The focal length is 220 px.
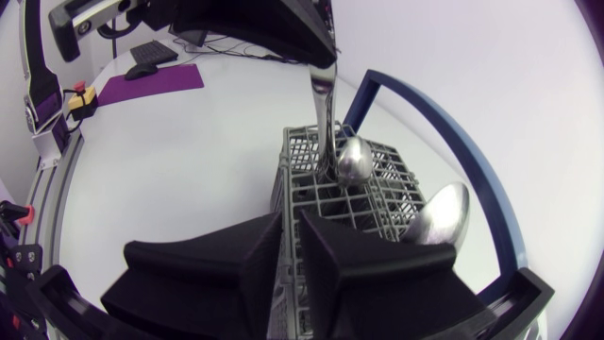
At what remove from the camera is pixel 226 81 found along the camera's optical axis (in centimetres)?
60.4

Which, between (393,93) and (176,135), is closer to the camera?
(176,135)

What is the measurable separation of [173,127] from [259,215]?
268mm

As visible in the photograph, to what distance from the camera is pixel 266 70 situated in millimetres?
748

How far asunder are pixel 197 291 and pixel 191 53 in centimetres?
102.7

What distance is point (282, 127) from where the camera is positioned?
0.467 metres

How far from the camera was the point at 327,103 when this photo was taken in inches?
4.61

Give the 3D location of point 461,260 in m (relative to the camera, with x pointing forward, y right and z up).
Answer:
(0.268, 0.305, -0.184)

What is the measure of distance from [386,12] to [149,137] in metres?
0.810

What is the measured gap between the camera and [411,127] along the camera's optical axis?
627 mm

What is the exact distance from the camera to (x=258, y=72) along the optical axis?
0.716 metres

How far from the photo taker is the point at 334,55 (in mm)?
89

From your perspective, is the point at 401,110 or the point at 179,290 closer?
the point at 179,290

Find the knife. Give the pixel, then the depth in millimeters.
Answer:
(323, 105), 119 millimeters

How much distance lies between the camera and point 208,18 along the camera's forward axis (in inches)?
3.41

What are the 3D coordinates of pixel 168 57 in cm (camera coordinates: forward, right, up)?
(67.6, -49.5, 40.5)

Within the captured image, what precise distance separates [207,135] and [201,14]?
1.081 feet

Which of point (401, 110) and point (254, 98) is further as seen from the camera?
point (401, 110)
